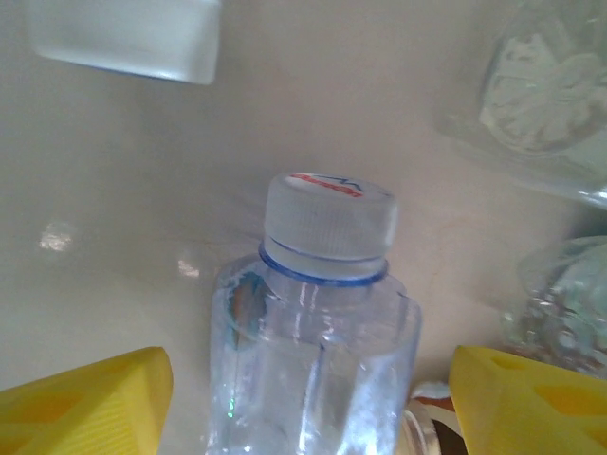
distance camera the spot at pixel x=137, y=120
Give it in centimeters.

9.8 centimeters

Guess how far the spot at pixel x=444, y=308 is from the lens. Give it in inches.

5.9 inches

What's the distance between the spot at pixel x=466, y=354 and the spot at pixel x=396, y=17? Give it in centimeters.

9.3 centimeters

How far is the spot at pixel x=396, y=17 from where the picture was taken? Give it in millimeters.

107 millimeters

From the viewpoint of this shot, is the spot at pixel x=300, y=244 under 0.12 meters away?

yep

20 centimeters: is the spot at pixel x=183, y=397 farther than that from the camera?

nope

